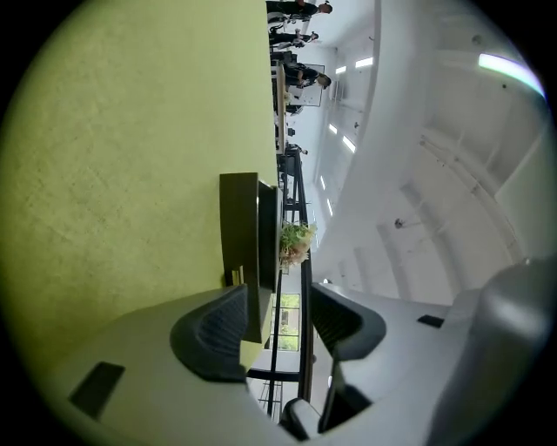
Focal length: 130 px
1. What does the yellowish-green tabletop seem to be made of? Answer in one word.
Wood
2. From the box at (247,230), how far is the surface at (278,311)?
863 mm
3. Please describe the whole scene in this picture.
The view is turned on its side and shows a large indoor room with a white ceiling and bright strip lights. A gripper with dark fingertips reaches over a yellowish-green surface that has a dark box-like object on it, with some flowers and greenery beyond. Several people in dark clothes are in the background.
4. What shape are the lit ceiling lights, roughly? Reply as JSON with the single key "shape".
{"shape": "long thin strips"}
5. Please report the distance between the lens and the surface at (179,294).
69 mm
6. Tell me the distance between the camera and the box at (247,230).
127 mm
